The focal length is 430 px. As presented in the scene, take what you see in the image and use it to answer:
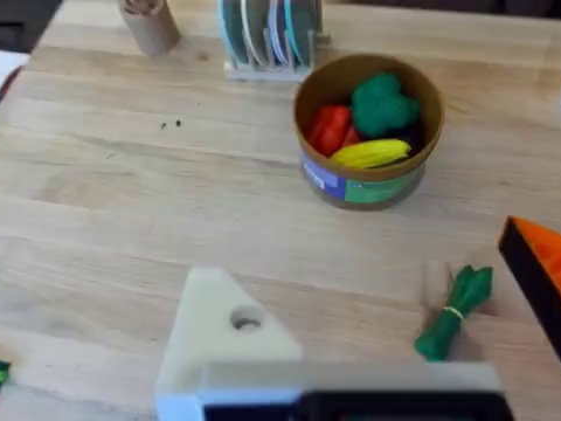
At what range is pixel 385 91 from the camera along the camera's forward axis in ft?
1.288

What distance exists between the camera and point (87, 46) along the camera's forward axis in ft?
2.025

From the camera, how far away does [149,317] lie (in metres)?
0.427

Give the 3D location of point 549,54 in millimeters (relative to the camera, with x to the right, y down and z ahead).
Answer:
(339, -196, 519)

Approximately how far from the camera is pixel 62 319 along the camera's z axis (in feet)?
1.433

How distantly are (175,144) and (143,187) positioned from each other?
2.60 inches

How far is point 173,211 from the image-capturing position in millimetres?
478

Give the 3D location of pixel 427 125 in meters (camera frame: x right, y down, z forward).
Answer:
(0.144, -0.083, 0.411)

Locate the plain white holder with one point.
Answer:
(226, 339)

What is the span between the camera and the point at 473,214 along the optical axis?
43.5 cm

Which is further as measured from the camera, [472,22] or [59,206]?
[472,22]

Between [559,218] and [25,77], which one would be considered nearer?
[559,218]

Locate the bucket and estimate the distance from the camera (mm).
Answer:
[366,187], 389 mm

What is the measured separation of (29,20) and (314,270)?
7.301ft

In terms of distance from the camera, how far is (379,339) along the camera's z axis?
39.1cm

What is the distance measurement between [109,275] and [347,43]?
409 millimetres

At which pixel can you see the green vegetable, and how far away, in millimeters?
(455, 310), 369 millimeters

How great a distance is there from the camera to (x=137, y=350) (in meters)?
0.414

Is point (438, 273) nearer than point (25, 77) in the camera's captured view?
Yes

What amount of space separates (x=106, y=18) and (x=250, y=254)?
1.451 feet
